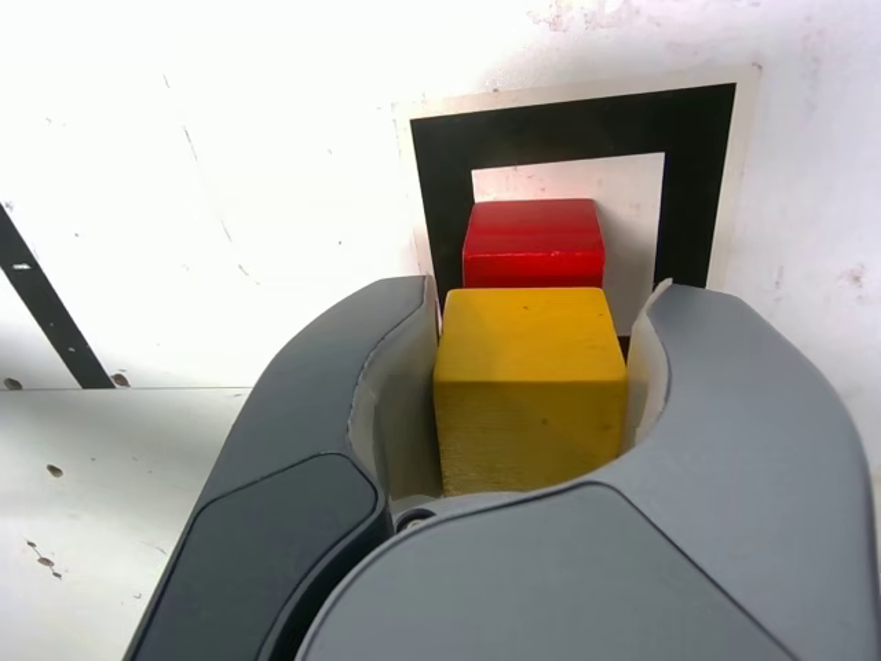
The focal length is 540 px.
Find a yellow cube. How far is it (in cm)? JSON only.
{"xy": [530, 375], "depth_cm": 11.1}
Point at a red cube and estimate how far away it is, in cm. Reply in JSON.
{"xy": [530, 241], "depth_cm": 15.6}
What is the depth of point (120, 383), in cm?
26.2
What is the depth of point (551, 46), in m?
0.15
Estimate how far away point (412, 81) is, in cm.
16.6
